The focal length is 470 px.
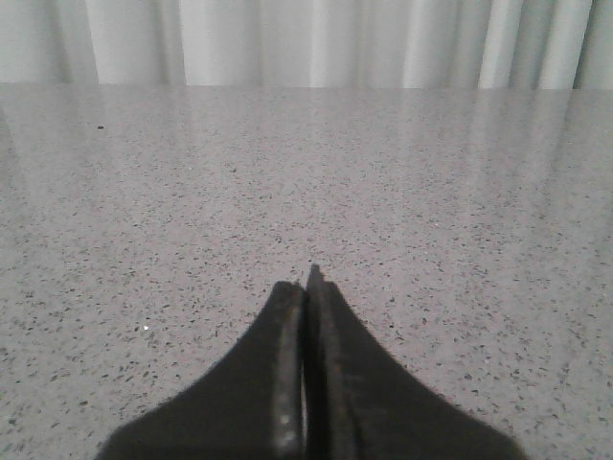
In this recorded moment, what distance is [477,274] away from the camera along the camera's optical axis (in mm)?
259

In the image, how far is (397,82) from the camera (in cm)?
68.3

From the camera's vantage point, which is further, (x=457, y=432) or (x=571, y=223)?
(x=571, y=223)

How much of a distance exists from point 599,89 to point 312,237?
0.583 meters

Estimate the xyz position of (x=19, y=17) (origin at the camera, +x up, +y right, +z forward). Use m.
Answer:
(0.267, -0.402, 0.660)

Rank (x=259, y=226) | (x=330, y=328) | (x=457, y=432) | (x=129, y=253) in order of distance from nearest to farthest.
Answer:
1. (x=457, y=432)
2. (x=330, y=328)
3. (x=129, y=253)
4. (x=259, y=226)

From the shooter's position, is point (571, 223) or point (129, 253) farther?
point (571, 223)

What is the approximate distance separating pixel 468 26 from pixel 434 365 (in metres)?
0.576

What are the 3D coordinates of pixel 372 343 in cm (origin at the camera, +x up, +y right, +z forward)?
(-2.4, 1.2, 8.5)

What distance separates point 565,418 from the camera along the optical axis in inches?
6.95

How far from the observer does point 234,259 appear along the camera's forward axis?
27.3cm

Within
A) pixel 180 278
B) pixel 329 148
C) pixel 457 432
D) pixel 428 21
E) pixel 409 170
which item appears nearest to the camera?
pixel 457 432

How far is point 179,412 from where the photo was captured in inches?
2.43

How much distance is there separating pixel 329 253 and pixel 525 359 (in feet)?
0.382

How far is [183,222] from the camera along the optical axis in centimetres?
31.3

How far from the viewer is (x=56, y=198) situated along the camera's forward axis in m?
0.346

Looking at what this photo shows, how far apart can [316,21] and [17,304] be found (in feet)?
1.765

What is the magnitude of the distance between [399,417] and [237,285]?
195 millimetres

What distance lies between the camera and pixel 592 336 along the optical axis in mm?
216

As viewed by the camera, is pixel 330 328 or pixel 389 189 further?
pixel 389 189

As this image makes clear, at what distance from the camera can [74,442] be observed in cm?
16.7

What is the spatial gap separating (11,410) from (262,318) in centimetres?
14.4

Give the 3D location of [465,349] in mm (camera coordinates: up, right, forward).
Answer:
(-62, 70, 209)
